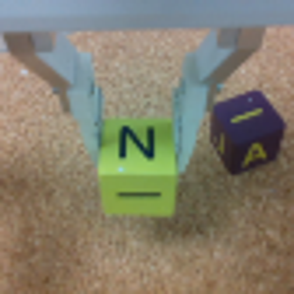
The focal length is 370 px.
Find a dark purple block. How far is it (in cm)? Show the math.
Pixel: (246, 138)
Edges: (234, 100), (259, 162)
Apparent span = sqrt((259 - 234)^2 + (162 - 100)^2) = 67 px
True span ≈ 4.3 cm
Distance = focal length * true span / apparent span = 370 * 4.3 / 67 = 23.7 cm
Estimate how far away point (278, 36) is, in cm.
32.2
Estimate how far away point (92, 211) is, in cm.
24.0
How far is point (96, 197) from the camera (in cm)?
24.6
